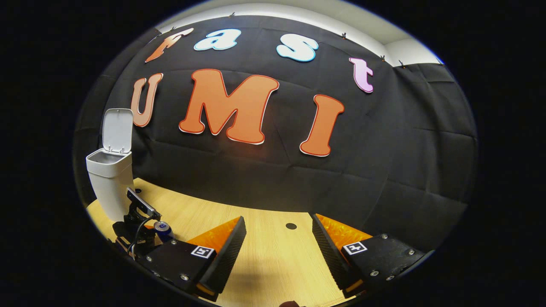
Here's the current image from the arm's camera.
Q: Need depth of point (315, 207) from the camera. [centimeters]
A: 68.4 cm
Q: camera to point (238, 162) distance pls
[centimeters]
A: 54.8 cm
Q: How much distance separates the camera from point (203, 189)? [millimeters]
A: 586 mm
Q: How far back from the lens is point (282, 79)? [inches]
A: 18.0 in
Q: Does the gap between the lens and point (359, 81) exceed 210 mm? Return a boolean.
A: true
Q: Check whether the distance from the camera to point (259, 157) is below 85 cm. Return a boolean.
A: true
